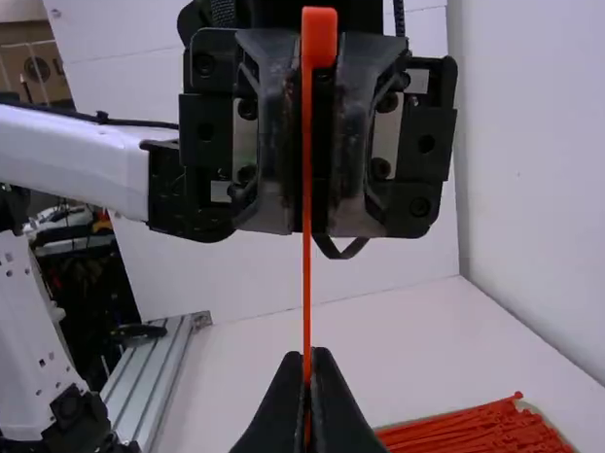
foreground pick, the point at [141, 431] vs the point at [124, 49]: The point at [141, 431]
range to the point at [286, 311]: 90.1 centimetres
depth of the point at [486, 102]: 75.2 centimetres
